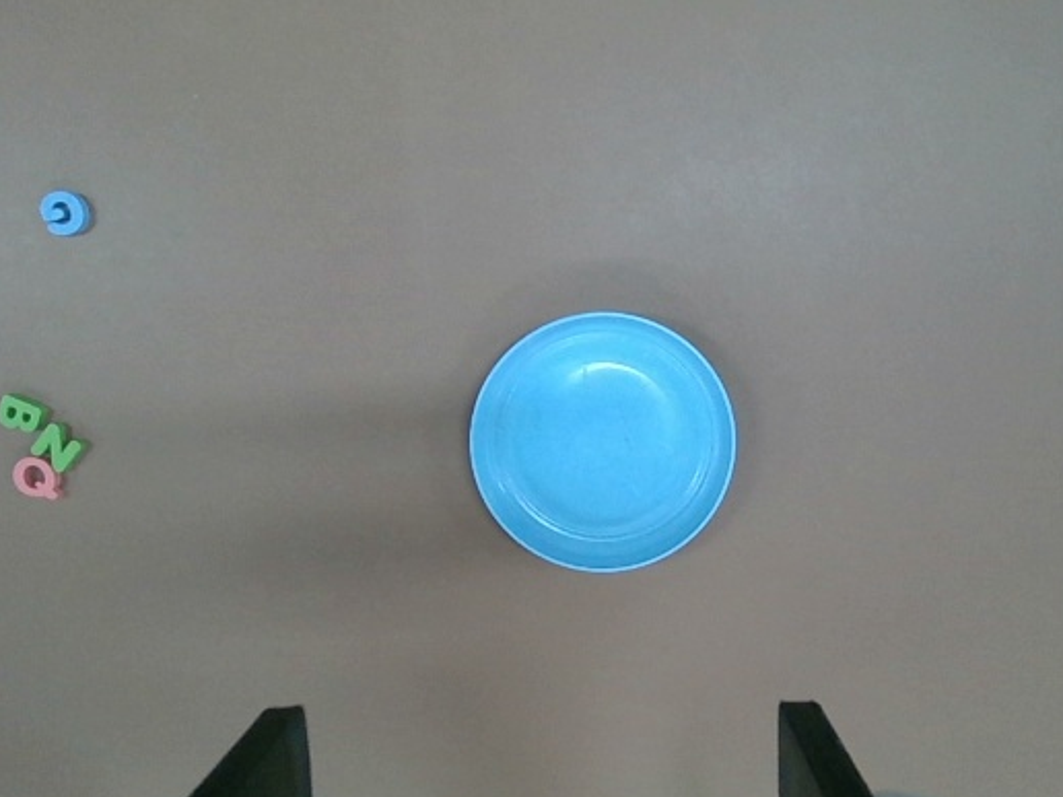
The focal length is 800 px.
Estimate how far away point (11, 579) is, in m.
0.648
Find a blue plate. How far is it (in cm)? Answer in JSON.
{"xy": [602, 419], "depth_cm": 61.2}
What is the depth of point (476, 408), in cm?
58.9
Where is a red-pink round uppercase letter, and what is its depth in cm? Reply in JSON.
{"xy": [36, 476], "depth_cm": 62.7}
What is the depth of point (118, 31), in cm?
56.7
